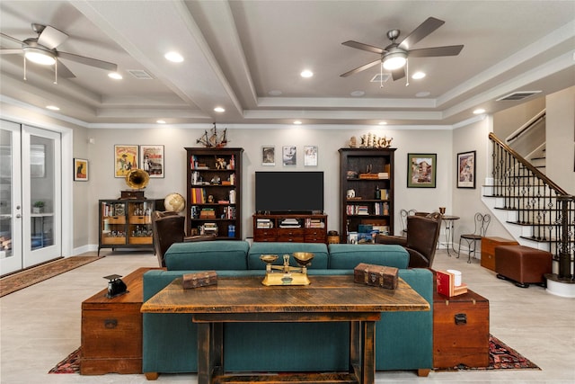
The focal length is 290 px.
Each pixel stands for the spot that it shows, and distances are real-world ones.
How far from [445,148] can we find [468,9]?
12.8 ft

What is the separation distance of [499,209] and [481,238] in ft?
2.02

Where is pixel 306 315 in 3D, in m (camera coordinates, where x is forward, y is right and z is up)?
(1.41, 0.09, -0.60)

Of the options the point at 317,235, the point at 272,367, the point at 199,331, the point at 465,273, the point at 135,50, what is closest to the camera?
the point at 199,331

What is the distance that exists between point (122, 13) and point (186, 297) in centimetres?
211

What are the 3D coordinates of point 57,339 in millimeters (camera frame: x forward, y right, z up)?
(2395, -1918, -1226)

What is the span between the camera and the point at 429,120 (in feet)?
18.2

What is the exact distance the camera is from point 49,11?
2.51 metres

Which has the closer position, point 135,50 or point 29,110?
point 135,50

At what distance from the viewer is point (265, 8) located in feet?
8.14

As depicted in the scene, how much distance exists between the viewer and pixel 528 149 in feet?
20.2

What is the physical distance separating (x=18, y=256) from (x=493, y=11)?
6.67 m

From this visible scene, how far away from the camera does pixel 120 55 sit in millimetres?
3367

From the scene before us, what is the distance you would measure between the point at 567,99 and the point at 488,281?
353 cm

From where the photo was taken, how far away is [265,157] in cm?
588

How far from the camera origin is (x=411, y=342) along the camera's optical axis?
187 cm

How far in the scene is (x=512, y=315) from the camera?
9.39 feet

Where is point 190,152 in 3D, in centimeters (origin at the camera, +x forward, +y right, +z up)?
(543, -184, 75)

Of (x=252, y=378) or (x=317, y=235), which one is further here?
(x=317, y=235)

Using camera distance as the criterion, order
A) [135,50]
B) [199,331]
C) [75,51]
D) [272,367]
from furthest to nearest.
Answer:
[75,51], [135,50], [272,367], [199,331]

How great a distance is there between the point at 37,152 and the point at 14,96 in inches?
40.8

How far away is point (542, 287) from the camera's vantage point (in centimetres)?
362

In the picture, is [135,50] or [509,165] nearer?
[135,50]
